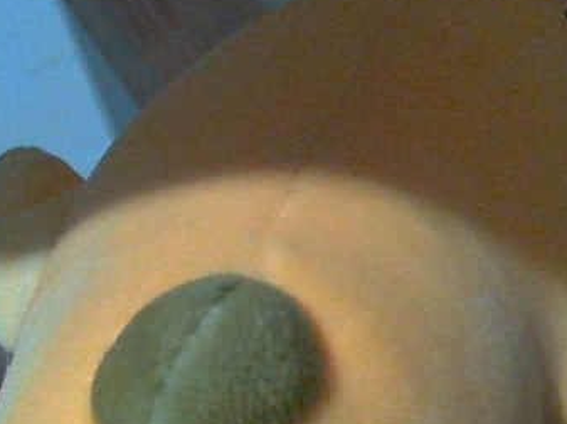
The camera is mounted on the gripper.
Q: Find the gripper displacement, left-right and up-down in the camera view, that aligns it with the orange plush toy at column 391, row 261. I need it in centimeters. A rough figure will do.
A: 1 cm right / 3 cm up
Q: I'd like the distance from the camera to the orange plush toy at column 391, row 261. I need it in centimeters. A rough figure will do.
A: 7 cm
